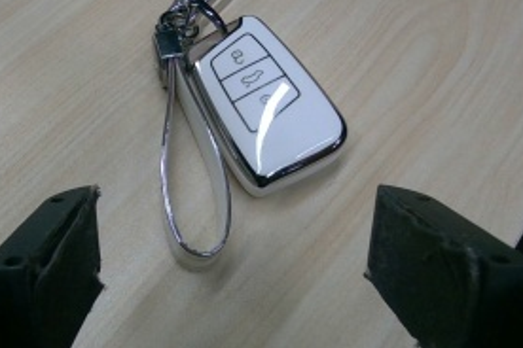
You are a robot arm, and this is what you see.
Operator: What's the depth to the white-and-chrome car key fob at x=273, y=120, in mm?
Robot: 135 mm
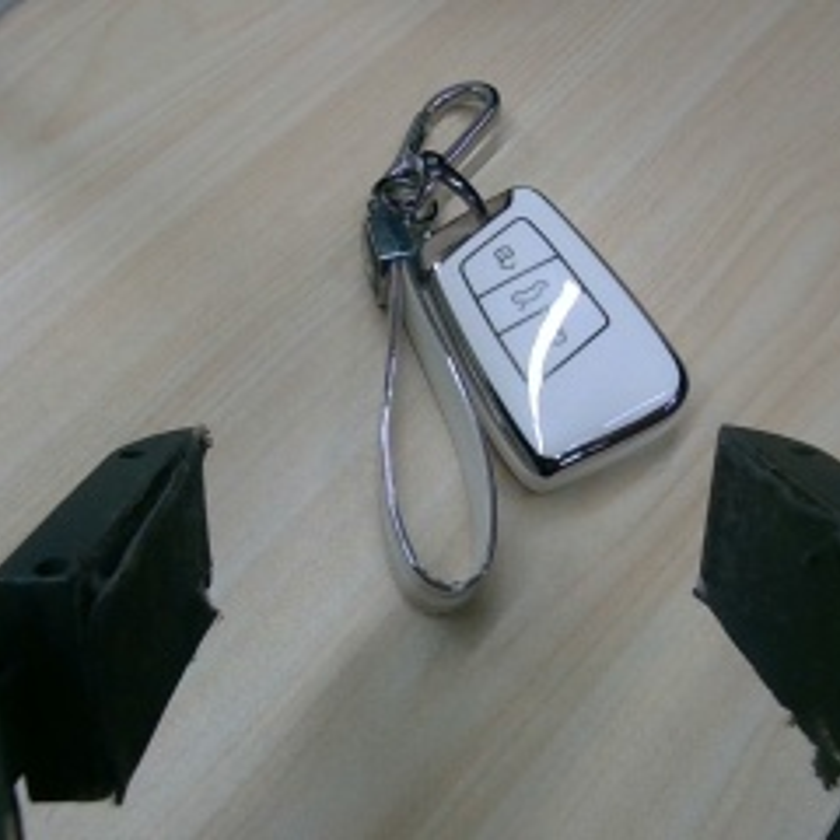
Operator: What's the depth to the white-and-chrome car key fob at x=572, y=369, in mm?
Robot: 151 mm
